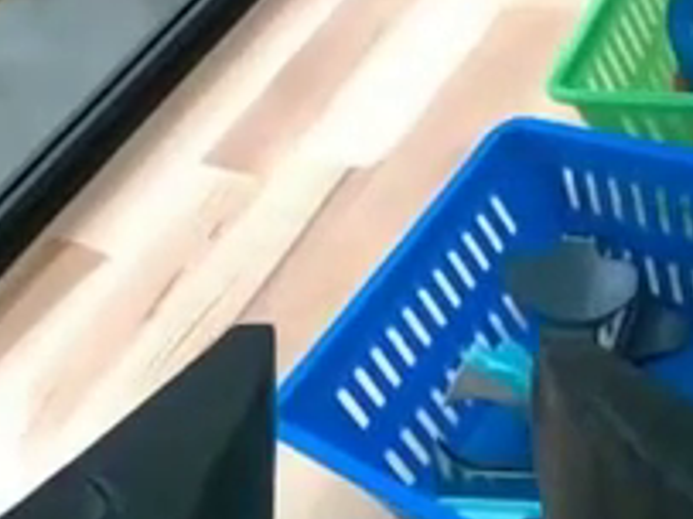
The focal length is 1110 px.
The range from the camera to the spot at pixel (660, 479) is 77 millimeters.
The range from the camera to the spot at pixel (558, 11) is 442 millimeters.
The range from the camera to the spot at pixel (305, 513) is 325 millimeters.
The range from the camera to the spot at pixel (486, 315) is 307 millimeters.
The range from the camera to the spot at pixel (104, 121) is 501 millimeters.
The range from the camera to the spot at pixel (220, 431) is 83 millimeters.
